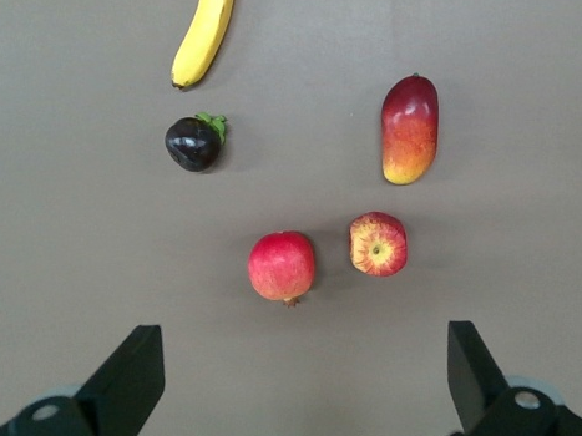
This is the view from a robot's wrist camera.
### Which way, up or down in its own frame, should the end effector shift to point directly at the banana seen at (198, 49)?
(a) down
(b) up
(b)

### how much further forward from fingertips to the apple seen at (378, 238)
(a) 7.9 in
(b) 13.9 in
(b)

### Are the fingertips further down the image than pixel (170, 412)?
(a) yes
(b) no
(b)

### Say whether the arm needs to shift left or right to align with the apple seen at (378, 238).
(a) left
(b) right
(b)

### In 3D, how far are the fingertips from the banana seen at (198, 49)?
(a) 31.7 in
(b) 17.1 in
(b)

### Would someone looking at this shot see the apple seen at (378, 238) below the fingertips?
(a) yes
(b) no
(b)

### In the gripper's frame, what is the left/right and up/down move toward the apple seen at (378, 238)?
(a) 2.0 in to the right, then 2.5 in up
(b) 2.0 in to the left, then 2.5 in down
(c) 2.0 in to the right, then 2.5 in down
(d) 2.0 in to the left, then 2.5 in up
(c)

